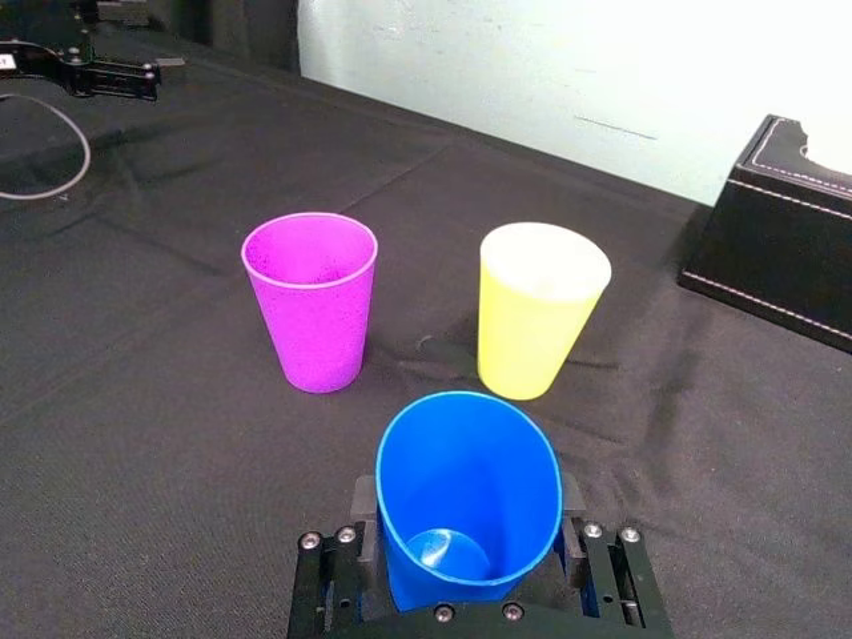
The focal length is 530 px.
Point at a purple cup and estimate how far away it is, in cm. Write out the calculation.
Pixel: (309, 262)
Edge pixels: (297, 215), (354, 376)
Apparent size = sqrt((354 - 297)^2 + (376 - 215)^2) = 171 px
Physical size ≈ 9.1 cm
Distance = focal length * physical size / apparent size = 530 * 9.1 / 171 = 28.2 cm
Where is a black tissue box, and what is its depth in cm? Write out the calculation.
Pixel: (770, 256)
Edge pixels: (763, 317), (823, 168)
Apparent size = sqrt((823 - 763)^2 + (317 - 168)^2) = 161 px
Physical size ≈ 10.0 cm
Distance = focal length * physical size / apparent size = 530 * 10.0 / 161 = 32.9 cm
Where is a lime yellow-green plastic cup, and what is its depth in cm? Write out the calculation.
Pixel: (546, 276)
Edge pixels: (541, 394), (546, 223)
Apparent size = sqrt((546 - 541)^2 + (394 - 223)^2) = 171 px
Physical size ≈ 9.3 cm
Distance = focal length * physical size / apparent size = 530 * 9.3 / 171 = 28.8 cm
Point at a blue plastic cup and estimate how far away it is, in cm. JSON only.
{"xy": [469, 485], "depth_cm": 19.5}
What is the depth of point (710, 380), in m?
0.318
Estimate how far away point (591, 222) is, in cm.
44.8
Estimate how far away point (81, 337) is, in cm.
30.8
